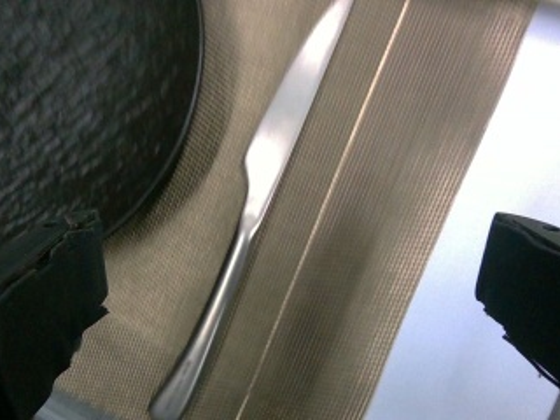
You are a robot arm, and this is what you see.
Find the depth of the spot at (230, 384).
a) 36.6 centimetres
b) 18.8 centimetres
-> b
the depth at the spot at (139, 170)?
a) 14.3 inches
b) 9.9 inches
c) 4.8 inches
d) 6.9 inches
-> d
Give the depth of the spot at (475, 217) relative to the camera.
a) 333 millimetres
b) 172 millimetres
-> b
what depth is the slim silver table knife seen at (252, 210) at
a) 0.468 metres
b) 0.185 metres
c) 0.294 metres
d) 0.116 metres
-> b
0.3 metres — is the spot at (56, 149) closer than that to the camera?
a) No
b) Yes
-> b
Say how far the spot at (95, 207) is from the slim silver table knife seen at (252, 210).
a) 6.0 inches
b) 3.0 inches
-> b
